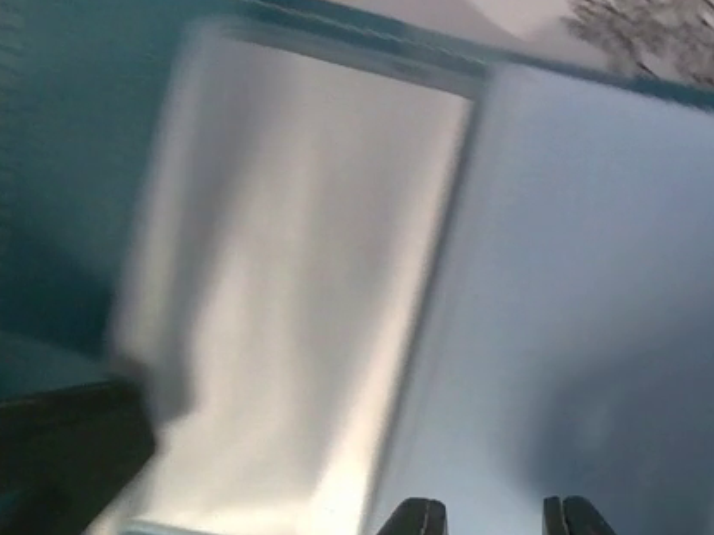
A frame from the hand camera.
how much farther is the surface at (284, 408) compared to the surface at (606, 413)
Report lengths in mm.
35

Calculate the distance from the surface at (319, 455) to the surface at (489, 217). Report lengths in mm.
55

I'm wondering how far the surface at (105, 97) is from the surface at (284, 408). Report lengths in mm.
58

Would the surface at (105, 97) be more than 78 millimeters from the camera in this shot? True or false?
True.

